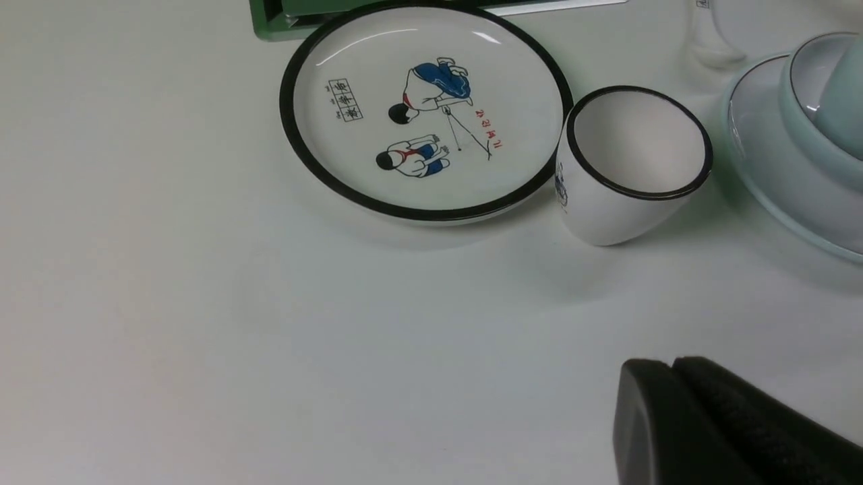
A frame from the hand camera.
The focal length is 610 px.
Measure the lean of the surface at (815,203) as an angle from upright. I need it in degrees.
85
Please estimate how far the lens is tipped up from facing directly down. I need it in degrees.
31
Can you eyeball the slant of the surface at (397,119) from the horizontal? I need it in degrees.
1
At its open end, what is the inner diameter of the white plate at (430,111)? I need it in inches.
6.9
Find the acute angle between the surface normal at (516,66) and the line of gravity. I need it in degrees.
29
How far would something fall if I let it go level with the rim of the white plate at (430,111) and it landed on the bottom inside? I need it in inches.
0.7
